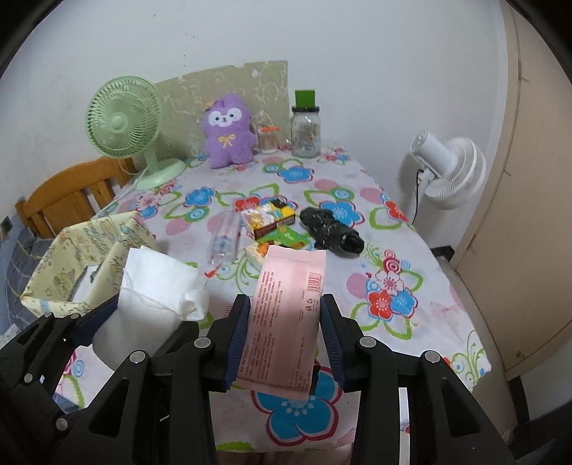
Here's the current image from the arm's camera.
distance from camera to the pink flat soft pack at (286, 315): 0.114 meters.
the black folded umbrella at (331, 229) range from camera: 0.298 meters.
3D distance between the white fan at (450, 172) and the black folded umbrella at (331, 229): 0.579 meters.
